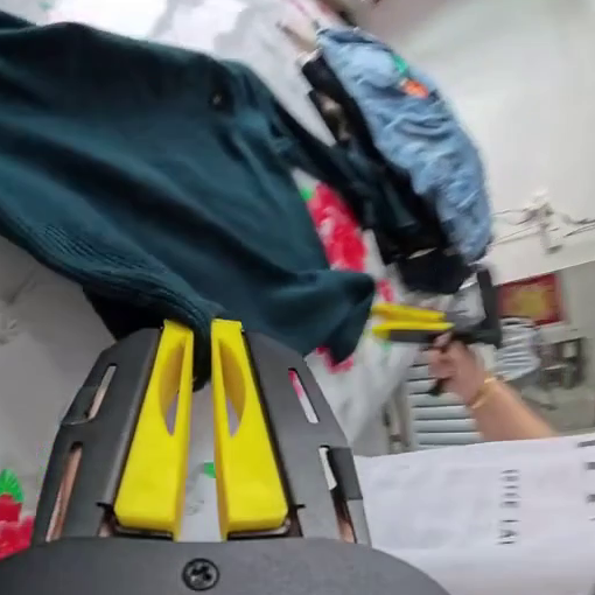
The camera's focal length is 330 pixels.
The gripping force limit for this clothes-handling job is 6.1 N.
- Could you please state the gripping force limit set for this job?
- 6.1 N
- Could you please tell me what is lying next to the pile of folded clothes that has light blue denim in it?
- A dark green knitted garment is lying next to the pile.
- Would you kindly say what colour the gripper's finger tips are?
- Yellow
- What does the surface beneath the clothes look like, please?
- Whitish with a red and green floral pattern
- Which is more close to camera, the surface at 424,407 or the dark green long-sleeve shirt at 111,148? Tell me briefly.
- Should be the dark green long-sleeve shirt at 111,148.
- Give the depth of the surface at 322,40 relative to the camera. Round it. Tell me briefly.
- Roughly 89 cm.
